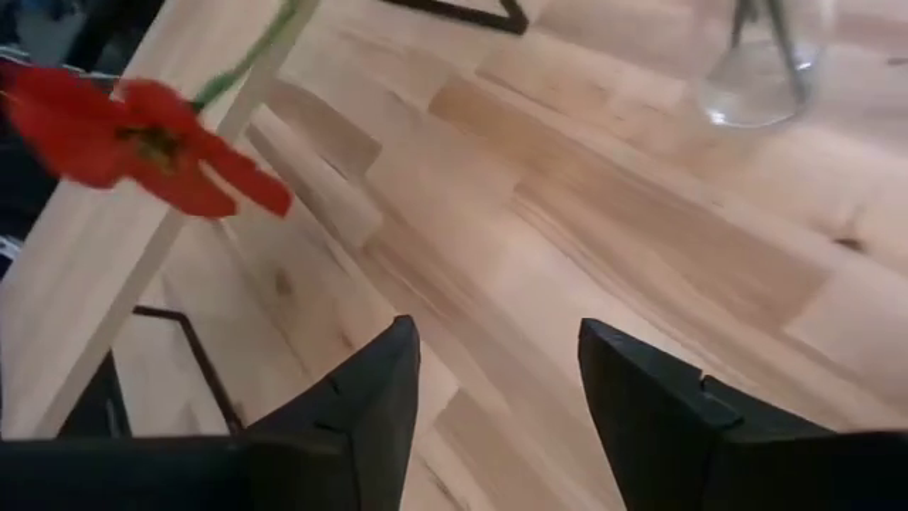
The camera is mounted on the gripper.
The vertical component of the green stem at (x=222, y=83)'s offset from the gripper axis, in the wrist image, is fifty-six millimetres up.
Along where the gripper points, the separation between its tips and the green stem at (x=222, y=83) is one hundred sixty-nine millimetres.
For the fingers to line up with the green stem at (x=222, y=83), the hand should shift one hundred forty-two millimetres left.
